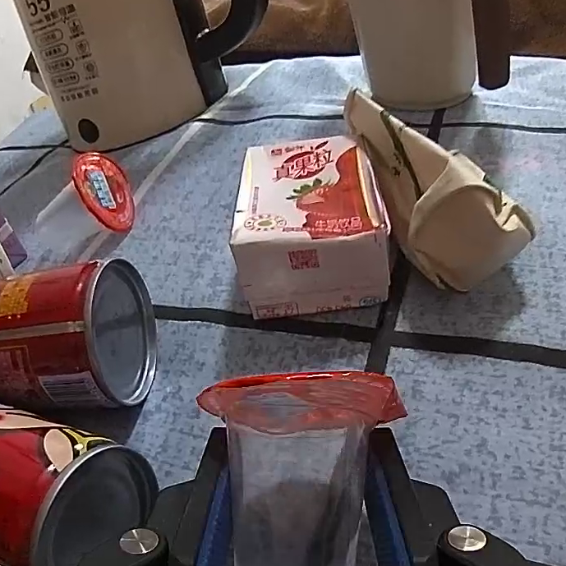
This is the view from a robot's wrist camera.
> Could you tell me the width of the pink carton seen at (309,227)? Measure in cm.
5.2
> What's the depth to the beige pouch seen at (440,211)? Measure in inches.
6.1
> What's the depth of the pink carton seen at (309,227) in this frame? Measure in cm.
16.8
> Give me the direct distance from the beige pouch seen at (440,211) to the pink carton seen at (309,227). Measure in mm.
44
